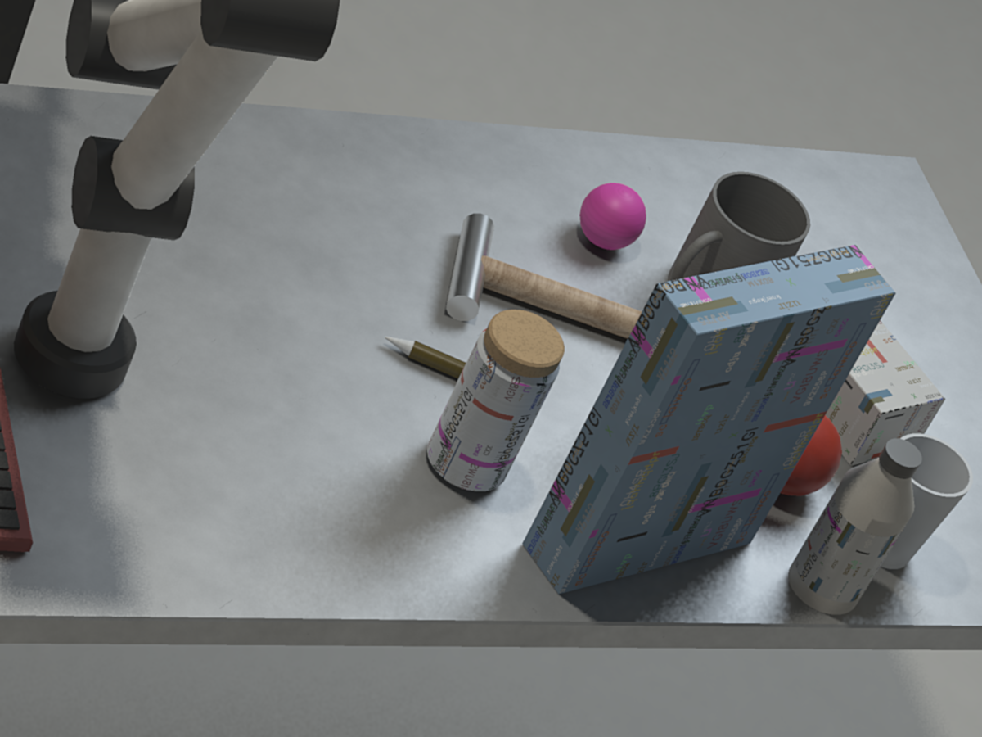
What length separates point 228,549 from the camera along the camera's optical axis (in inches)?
97.58

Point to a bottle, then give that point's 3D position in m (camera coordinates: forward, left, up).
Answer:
[856,531], at (2.597, -0.280, -0.124)

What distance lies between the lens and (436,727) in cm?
353.8

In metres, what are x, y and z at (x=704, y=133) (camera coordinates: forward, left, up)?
(4.470, -0.282, 0.310)

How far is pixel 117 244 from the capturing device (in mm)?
2453

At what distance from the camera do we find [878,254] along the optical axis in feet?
9.911

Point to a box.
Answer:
(705, 415)

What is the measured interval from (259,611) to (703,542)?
1.259 ft

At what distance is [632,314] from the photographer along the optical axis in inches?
110.10

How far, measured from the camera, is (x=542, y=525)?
8.417 ft

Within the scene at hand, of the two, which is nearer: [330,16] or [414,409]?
[330,16]

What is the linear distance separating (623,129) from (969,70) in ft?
2.123

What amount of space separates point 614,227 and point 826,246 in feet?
0.804

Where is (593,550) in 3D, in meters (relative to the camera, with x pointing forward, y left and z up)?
(2.543, -0.077, -0.137)

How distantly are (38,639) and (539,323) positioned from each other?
0.455 metres

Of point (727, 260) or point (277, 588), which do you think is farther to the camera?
point (727, 260)

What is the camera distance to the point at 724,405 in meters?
2.488

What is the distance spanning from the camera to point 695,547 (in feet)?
8.640

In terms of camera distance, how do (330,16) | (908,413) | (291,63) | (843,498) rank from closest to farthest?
1. (330,16)
2. (843,498)
3. (908,413)
4. (291,63)
